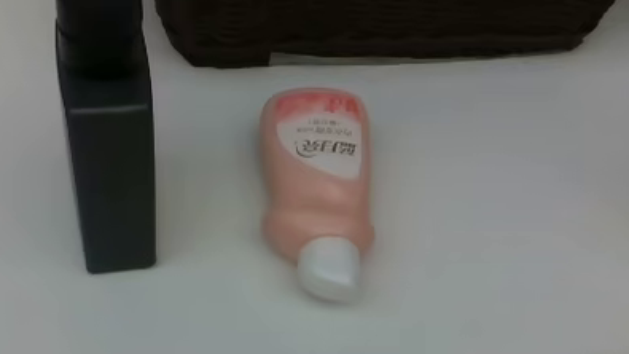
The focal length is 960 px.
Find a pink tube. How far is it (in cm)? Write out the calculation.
Location: (317, 188)
Opposite edges: (268, 197), (368, 193)
Apparent span = sqrt((368 - 268)^2 + (197 - 193)^2) = 100 px
Real span: about 4.7 cm
Distance from the camera = focal length * real span / apparent span = 960 * 4.7 / 100 = 45.1 cm
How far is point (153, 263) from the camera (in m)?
0.450
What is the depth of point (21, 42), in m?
0.530
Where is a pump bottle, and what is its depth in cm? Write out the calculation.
Location: (107, 133)
Opposite edges: (62, 107), (151, 98)
Apparent span = sqrt((151 - 62)^2 + (107 - 98)^2) = 89 px
Real span: about 3.4 cm
Distance from the camera = focal length * real span / apparent span = 960 * 3.4 / 89 = 36.7 cm
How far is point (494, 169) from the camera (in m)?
0.502
